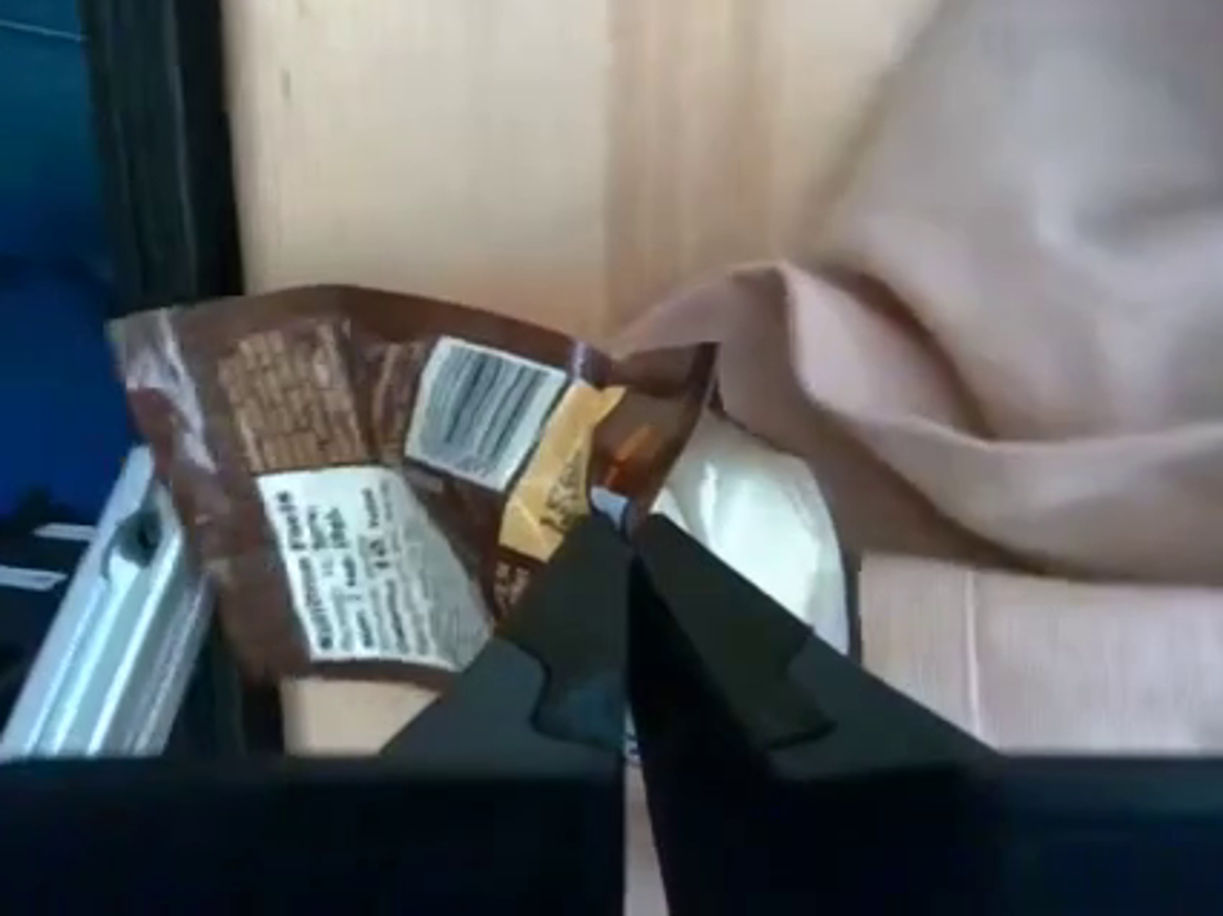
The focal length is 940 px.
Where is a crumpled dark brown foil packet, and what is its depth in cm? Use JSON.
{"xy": [374, 492], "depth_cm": 14.9}
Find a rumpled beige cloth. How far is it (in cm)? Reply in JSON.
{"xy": [1115, 256], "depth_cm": 11.5}
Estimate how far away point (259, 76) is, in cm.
17.4
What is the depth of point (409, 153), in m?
0.170
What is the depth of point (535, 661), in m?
0.070
